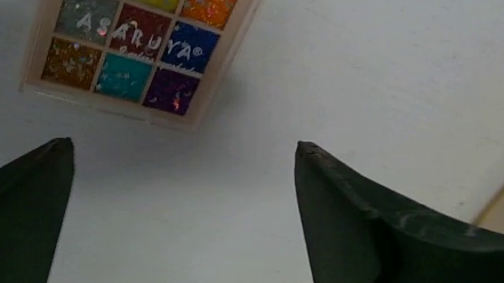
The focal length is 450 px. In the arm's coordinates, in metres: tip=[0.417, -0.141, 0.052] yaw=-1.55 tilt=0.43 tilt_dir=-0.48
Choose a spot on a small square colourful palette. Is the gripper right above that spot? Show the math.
Small square colourful palette: at (144, 9)
Going straight down, the gripper lands at: (167, 102)
Error right in the picture ~ -0.007 m
Error up in the picture ~ 0.038 m
Picture right, in the arm's axes = (cos(yaw), sin(yaw)) = (cos(-1.55), sin(-1.55)) = (0.021, -1.000)
Picture up, in the arm's axes = (-sin(yaw), cos(yaw)) = (1.000, 0.021)
Move = error right * picture right + error up * picture up = -0.007 * (0.021, -1.000) + 0.038 * (1.000, 0.021) = (0.038, 0.008) m
Target = tip + move = (0.417, -0.141) + (0.038, 0.008) = (0.455, -0.133) m
Length of the move = sqrt(0.038**2 + 0.008**2) = 0.039 m
Lined up (within 0.02 m)? 0.039 >= 0.02, so no
